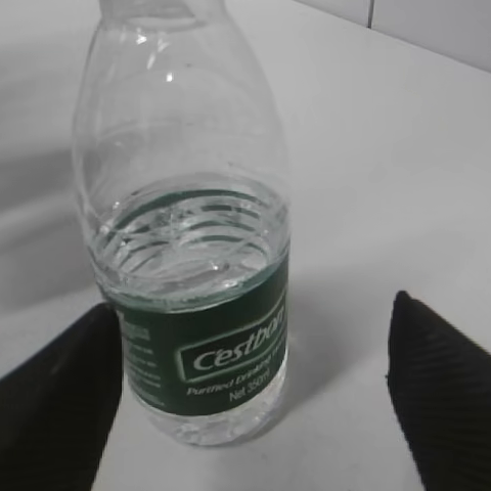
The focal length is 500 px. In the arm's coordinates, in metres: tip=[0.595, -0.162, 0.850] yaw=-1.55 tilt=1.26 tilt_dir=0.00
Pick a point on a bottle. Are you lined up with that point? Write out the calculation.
Bottle: at (186, 102)
Going straight down, the gripper lands at: (240, 483)
Gap right in the picture: about -0.045 m
Gap up in the picture: about 0.323 m
Picture right, in the arm's axes = (cos(yaw), sin(yaw)) = (cos(-1.55), sin(-1.55)) = (0.021, -1.000)
Picture up, in the arm's axes = (-sin(yaw), cos(yaw)) = (1.000, 0.021)
Move = gap right * picture right + gap up * picture up = -0.045 * (0.021, -1.000) + 0.323 * (1.000, 0.021) = (0.322, 0.052) m
Target = tip + move = (0.595, -0.162) + (0.322, 0.052) = (0.917, -0.110) m
Distance to move = sqrt(0.322^2 + 0.052^2) = 0.326 m
Lined up (within 0.02 m)? 0.326 >= 0.02, so no
